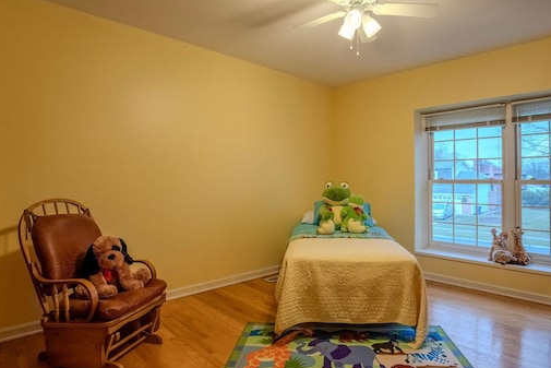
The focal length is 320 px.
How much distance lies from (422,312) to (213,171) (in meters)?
2.30

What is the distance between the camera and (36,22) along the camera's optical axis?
242 centimetres

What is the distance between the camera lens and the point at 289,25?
9.14ft

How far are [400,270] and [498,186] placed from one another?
2052 millimetres

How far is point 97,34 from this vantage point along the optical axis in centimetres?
268

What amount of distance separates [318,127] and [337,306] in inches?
110

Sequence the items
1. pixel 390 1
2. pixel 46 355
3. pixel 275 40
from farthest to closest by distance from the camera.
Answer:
pixel 275 40 → pixel 390 1 → pixel 46 355

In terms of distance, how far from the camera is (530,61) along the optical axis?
2972 mm

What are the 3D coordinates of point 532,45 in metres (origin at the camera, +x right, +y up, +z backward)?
(2.42, 1.30, -2.96)

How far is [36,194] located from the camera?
242 centimetres

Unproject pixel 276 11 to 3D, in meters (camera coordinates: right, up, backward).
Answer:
(0.01, 1.35, -2.54)

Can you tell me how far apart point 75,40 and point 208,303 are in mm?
2440

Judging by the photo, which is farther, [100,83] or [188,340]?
[100,83]

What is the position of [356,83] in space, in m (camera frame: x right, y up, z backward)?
(1.10, 1.36, -4.36)

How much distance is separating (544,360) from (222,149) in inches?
122

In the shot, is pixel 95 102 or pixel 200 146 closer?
pixel 95 102

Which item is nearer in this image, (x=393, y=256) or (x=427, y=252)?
(x=393, y=256)

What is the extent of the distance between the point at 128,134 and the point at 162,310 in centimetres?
155

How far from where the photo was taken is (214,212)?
134 inches

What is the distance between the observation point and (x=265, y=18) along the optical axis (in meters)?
2.66

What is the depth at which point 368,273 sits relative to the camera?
2236mm

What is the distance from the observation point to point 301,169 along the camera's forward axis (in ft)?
14.1

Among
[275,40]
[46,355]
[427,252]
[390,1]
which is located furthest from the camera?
[427,252]
